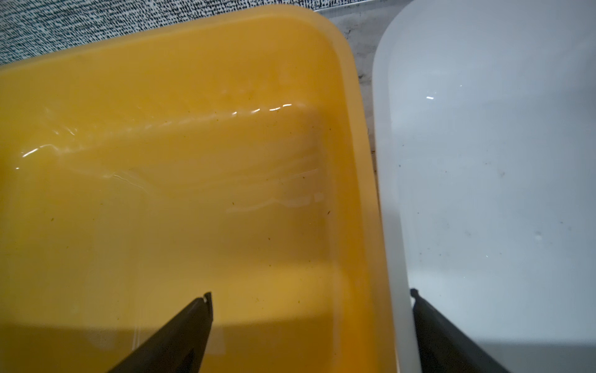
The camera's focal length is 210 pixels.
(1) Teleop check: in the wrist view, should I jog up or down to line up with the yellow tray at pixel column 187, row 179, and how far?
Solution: Up: 1.5 centimeters
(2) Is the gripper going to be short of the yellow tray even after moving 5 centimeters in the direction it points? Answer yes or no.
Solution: Yes
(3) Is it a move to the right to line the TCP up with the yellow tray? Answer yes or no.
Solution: No
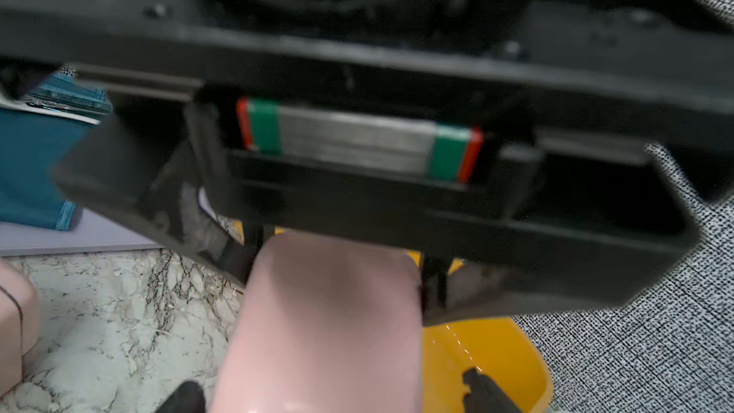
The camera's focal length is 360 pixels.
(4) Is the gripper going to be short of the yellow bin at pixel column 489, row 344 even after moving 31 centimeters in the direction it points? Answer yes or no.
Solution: No
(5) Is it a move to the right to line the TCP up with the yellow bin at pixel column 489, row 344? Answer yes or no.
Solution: Yes
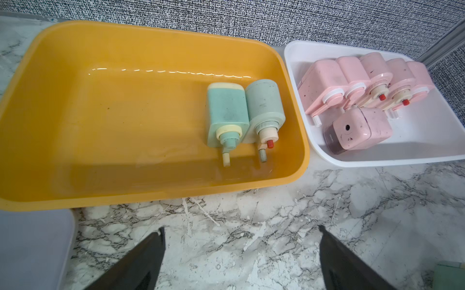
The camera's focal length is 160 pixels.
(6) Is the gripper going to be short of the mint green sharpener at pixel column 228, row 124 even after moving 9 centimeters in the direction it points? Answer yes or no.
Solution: Yes
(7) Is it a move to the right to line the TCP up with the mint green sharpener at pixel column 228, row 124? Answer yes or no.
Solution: No
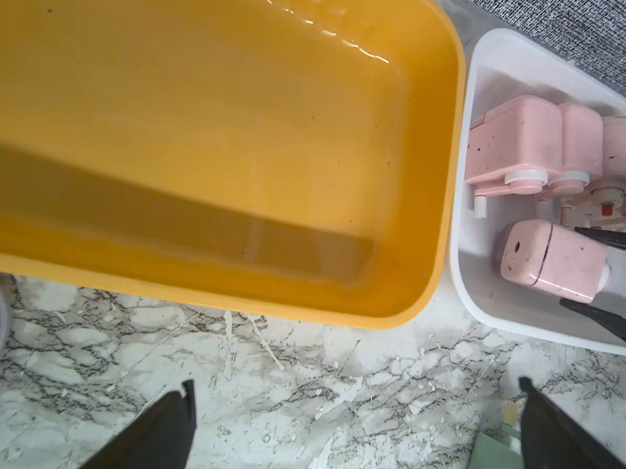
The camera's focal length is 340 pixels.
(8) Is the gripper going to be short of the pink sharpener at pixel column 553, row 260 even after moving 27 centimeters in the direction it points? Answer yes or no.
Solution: No
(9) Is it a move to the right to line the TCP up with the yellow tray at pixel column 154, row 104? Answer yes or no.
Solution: No
